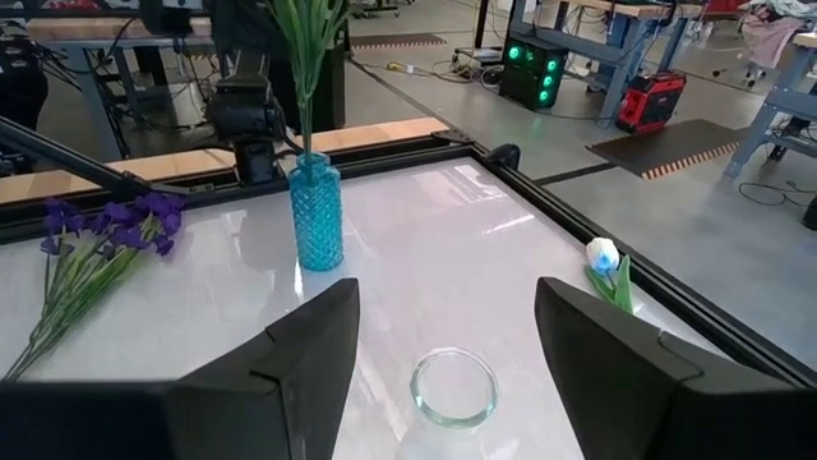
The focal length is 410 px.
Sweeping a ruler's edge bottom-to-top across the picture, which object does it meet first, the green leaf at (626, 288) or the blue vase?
the green leaf
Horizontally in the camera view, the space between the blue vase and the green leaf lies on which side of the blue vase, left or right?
right
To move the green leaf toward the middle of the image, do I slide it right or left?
left
